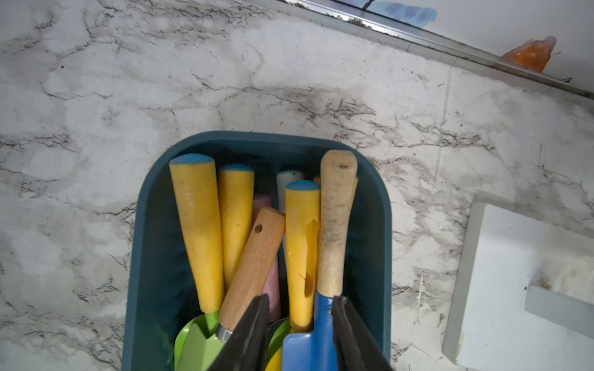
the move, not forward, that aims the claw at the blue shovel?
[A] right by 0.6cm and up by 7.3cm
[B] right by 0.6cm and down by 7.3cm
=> B
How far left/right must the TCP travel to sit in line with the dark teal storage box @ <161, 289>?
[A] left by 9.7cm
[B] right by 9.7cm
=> A
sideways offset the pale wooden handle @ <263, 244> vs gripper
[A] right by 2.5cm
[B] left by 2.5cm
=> B
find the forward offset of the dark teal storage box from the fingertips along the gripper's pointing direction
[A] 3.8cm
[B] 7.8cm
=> A
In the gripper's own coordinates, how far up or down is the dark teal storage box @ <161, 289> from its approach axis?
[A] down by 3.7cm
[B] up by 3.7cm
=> A
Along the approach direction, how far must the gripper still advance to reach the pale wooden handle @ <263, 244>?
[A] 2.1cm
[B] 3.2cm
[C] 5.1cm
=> C
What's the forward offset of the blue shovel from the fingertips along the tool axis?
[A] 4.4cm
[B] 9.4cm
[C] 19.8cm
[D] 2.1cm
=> D
